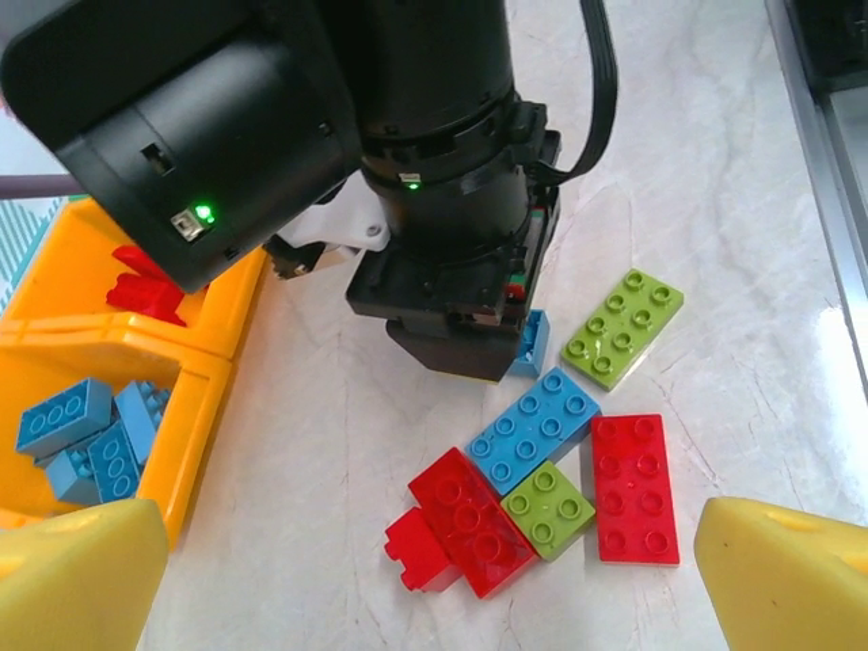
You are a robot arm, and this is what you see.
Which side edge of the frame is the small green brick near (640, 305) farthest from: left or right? left
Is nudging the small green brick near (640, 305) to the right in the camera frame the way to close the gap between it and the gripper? no
